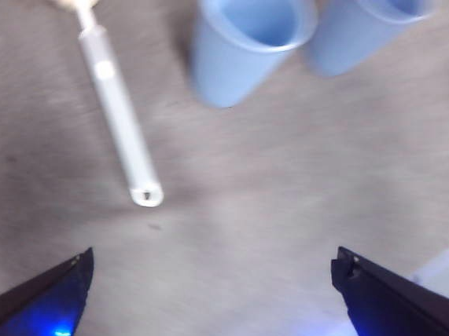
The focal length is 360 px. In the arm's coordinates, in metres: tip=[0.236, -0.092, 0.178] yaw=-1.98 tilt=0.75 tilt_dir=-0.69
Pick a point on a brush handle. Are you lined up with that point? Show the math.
Brush handle: at (119, 118)
Where the gripper would land if lowered vertically: (162, 293)
Gap right in the image ≈ -0.046 m
Gap up in the image ≈ 0.145 m
Image right, in the arm's axes = (cos(yaw), sin(yaw)) = (cos(-1.98), sin(-1.98)) = (-0.398, -0.917)
Image up, in the arm's axes = (-sin(yaw), cos(yaw)) = (0.917, -0.398)
Move = gap right × image right + gap up × image up = -0.046 × (-0.398, -0.917) + 0.145 × (0.917, -0.398) = (0.151, -0.016) m
Target = tip + move = (0.236, -0.092) + (0.151, -0.016) = (0.387, -0.108) m
Distance to move = √(0.151² + (-0.016)²) = 0.152 m
Lined up (within 0.02 m)? 0.152 ≥ 0.02, so no
